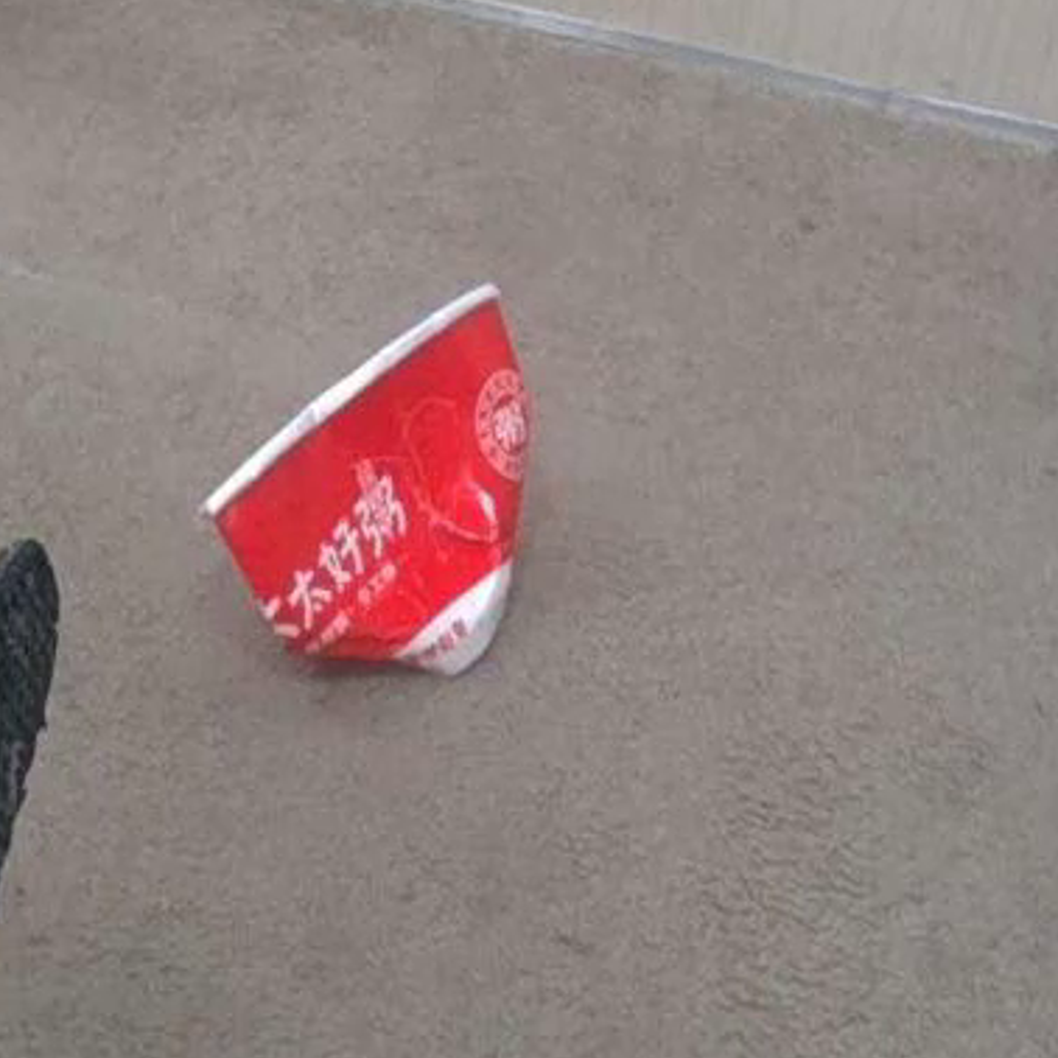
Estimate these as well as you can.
Range to the crushed red-and-white carton? Give it in centimeters. Format: JSON
Answer:
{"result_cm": 57.6}
To pick up the crushed red-and-white carton, how wide is it across? Give it in centimeters. Format: JSON
Answer:
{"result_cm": 13.4}
